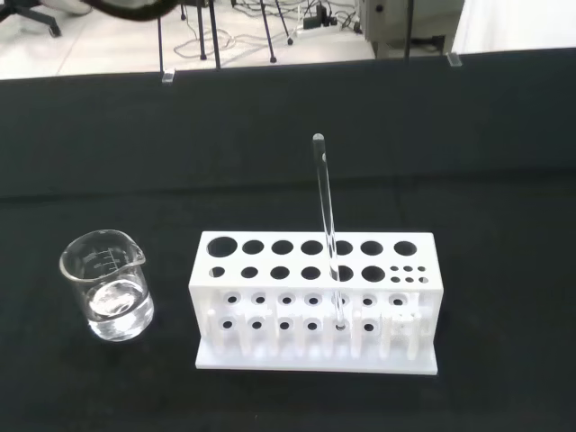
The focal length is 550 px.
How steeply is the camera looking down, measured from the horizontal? ~43°
